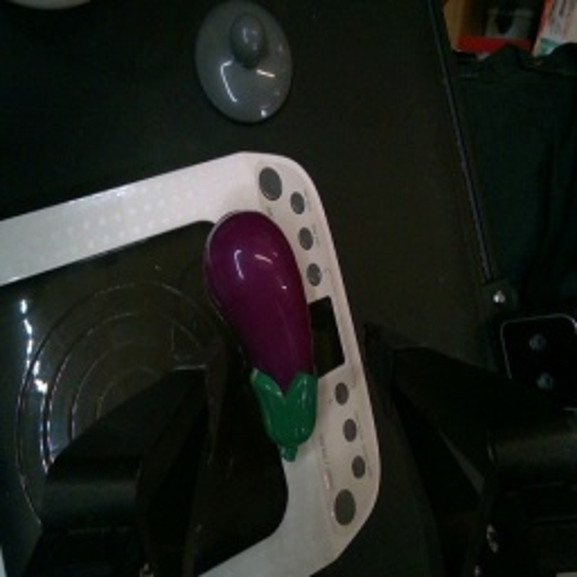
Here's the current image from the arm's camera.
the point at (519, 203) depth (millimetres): 436
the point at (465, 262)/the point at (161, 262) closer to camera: point at (161, 262)
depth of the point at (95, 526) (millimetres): 68
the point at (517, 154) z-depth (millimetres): 439
